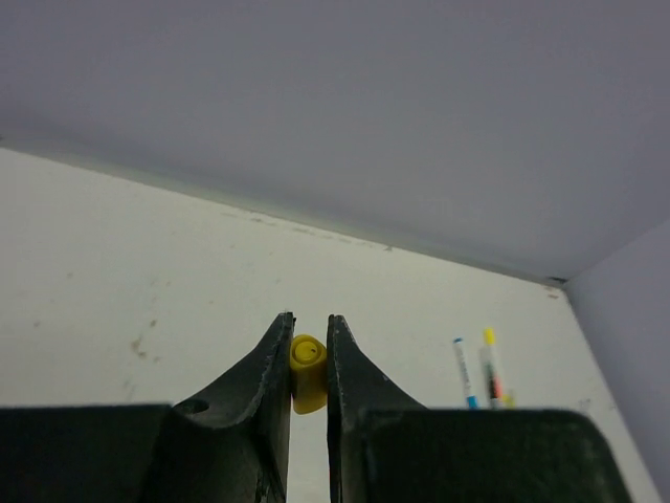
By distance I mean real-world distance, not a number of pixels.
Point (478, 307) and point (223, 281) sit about 444 millimeters from each other.
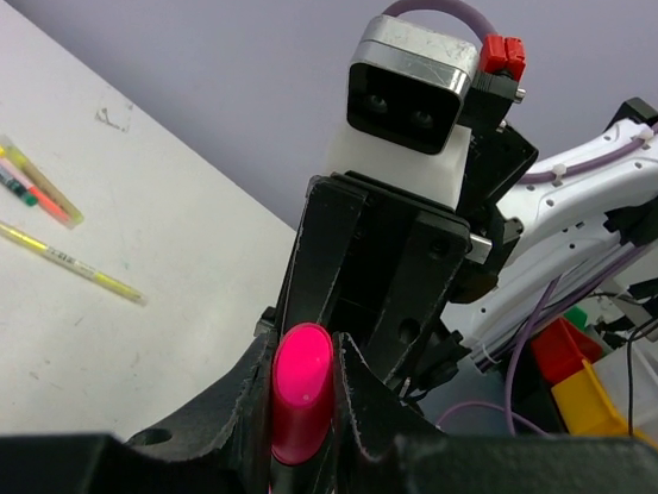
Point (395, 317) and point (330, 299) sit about 25 millimeters from each other.
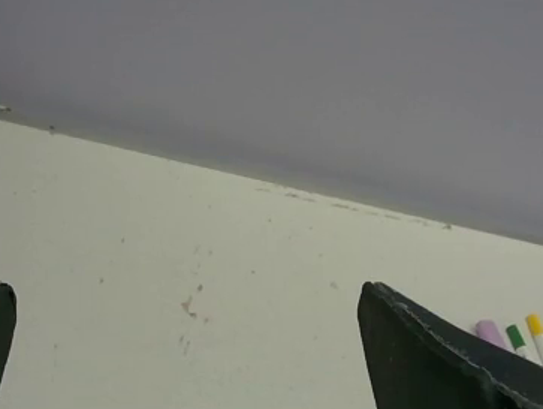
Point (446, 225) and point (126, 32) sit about 509 millimeters from each other.
